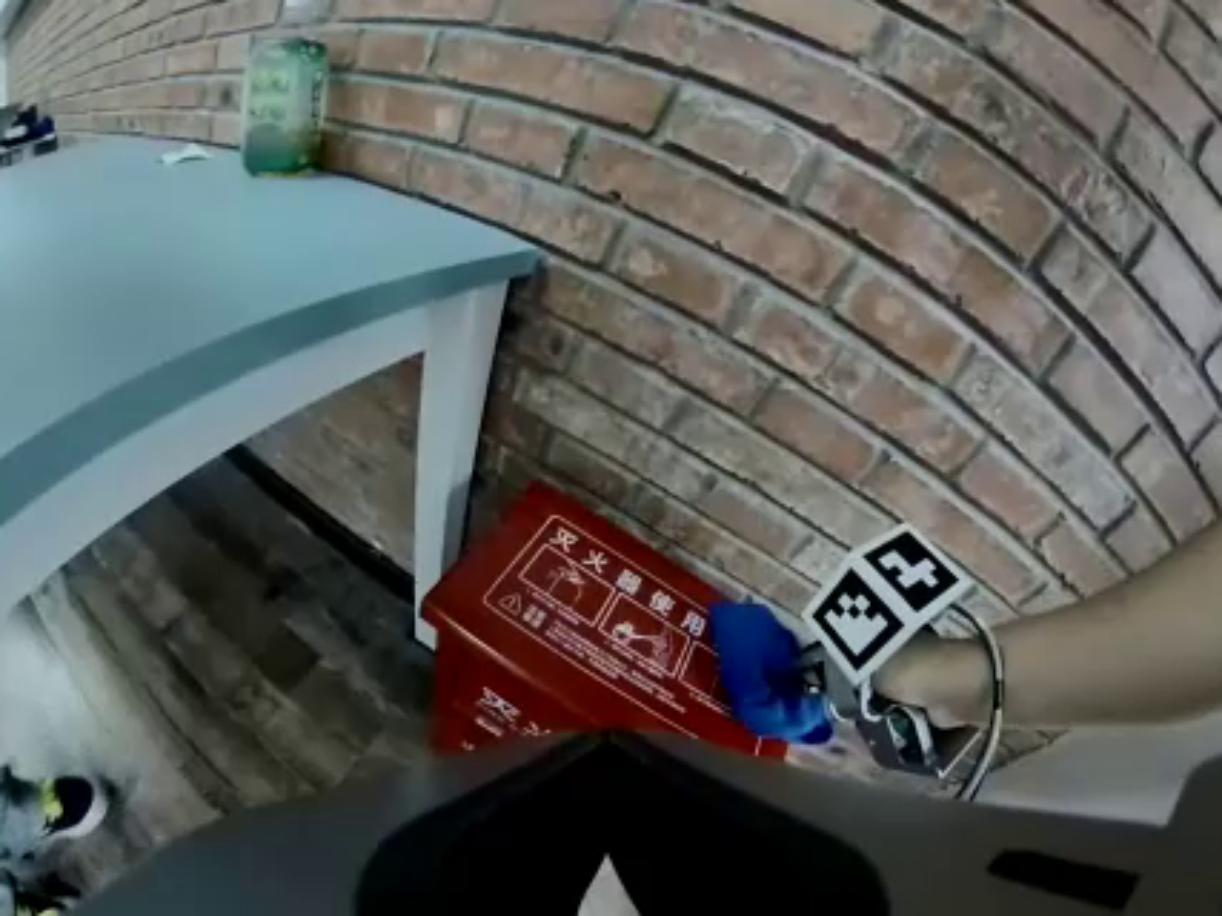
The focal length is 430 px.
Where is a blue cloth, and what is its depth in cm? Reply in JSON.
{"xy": [762, 676], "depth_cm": 37.2}
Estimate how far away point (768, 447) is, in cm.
39.5
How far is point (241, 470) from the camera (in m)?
0.916
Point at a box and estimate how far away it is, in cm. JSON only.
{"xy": [565, 625], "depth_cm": 37.7}
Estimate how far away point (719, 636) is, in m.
0.410
